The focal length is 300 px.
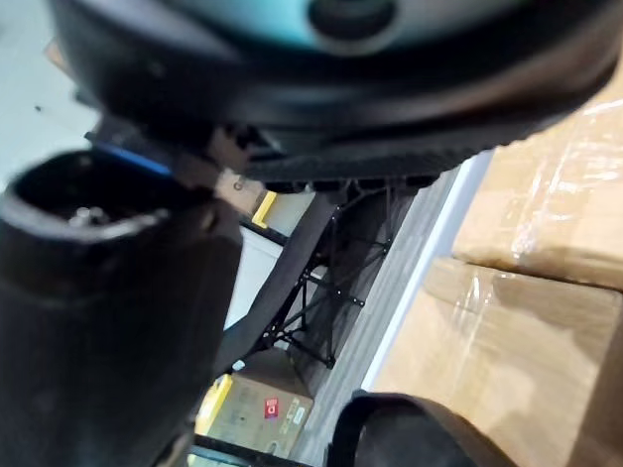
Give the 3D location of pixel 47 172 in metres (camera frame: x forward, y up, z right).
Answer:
(0.045, 0.009, -0.038)

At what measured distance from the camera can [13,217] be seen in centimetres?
3.8

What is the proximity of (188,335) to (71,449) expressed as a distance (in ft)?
0.078

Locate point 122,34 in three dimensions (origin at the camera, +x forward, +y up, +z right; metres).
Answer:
(0.044, 0.028, -0.027)

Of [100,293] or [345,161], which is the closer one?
[100,293]

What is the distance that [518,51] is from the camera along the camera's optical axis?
43 mm

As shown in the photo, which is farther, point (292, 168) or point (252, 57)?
point (292, 168)

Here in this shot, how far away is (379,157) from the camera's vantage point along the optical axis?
0.063 m

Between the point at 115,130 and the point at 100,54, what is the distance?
11 mm

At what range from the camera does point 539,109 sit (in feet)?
0.165

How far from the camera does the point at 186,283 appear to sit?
0.179ft

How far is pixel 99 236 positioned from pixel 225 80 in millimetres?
29

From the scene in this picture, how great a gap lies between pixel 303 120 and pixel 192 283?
0.035 metres

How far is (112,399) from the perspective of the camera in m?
0.049

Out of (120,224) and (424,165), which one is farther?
(424,165)

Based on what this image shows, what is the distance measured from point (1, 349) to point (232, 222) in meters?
0.038

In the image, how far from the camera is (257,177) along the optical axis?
0.071 metres

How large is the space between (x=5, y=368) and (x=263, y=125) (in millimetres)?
53

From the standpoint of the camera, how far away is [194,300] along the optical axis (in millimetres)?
57

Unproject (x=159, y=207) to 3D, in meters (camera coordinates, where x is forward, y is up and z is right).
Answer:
(0.049, 0.004, -0.024)

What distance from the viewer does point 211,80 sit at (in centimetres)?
4.8
